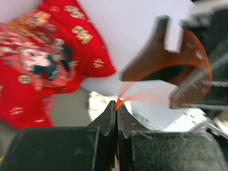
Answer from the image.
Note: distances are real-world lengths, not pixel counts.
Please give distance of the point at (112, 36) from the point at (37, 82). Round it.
40 cm
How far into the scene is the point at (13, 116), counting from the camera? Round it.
42 cm
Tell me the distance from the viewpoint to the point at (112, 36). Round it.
68 cm
